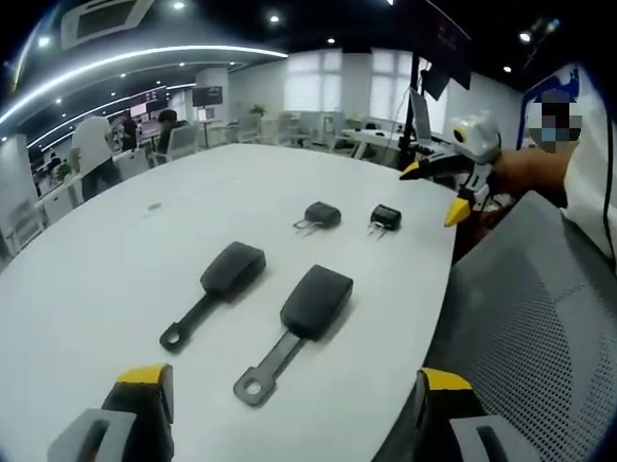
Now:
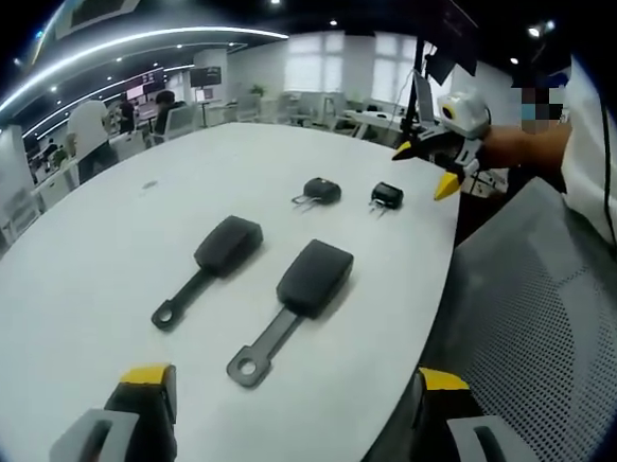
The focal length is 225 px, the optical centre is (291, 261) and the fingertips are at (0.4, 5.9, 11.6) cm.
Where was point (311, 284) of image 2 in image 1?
[313, 308]
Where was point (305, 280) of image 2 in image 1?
[308, 304]
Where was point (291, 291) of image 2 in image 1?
[293, 315]
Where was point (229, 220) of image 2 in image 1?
[234, 246]
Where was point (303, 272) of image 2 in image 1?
[306, 297]
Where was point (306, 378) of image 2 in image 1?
[309, 397]
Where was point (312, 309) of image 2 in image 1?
[314, 333]
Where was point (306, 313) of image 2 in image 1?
[309, 336]
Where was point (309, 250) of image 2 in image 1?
[310, 275]
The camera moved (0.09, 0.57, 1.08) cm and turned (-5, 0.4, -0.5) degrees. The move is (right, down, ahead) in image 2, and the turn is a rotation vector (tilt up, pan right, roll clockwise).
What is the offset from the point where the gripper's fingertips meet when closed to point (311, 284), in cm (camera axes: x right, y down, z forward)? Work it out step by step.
Same point in image 1: (313, 308)
Lens distortion: small
Without the rotation = (313, 308) rotated by (5, -0.4, 0.5) degrees = (311, 288)
Shift in y = 288 - 284 = 4 px, too small to triangulate
Depth by eye ≈ 20.1 cm
Right of the camera = (x - centre x) × depth / focal length = (311 - 291) × 20.1 / 225 = 1.8 cm
Down from the camera = (y - centre y) × depth / focal length = (284 - 261) × 20.1 / 225 = 2.1 cm
From the fingertips = (right, down, depth) - fingertips = (1.8, 2.1, 20.1) - (0.4, 5.9, 11.6) = (1.4, -3.8, 8.5) cm
If I closed now, would that point be between the fingertips? no
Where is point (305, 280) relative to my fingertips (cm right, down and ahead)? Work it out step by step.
Same point in image 1: (308, 304)
Lens distortion: small
Without the rotation = (308, 304) rotated by (5, -0.4, 0.5) degrees = (306, 284)
Shift in y = 284 - 280 = 4 px, too small to triangulate
Depth by eye ≈ 20.4 cm
Right of the camera = (x - centre x) × depth / focal length = (305 - 291) × 20.4 / 225 = 1.3 cm
Down from the camera = (y - centre y) × depth / focal length = (280 - 261) × 20.4 / 225 = 1.7 cm
From the fingertips = (right, down, depth) - fingertips = (1.3, 1.7, 20.4) - (0.4, 5.9, 11.6) = (0.9, -4.2, 8.8) cm
If I closed now, would that point be between the fingertips? no
